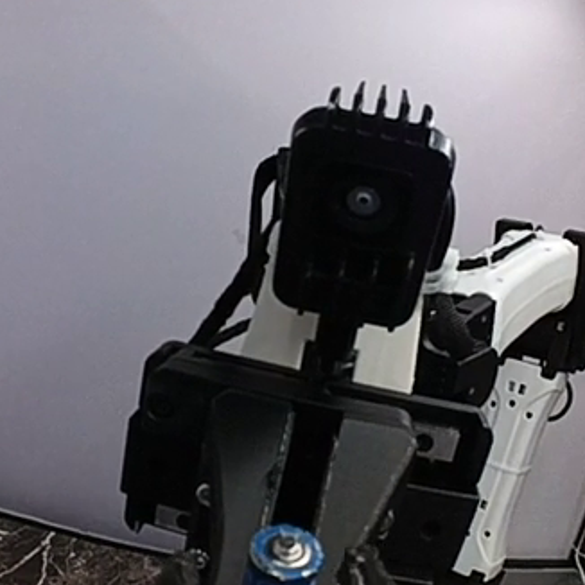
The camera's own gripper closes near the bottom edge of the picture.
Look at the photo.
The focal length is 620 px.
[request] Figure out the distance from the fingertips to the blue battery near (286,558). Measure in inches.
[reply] roughly 0.6 in
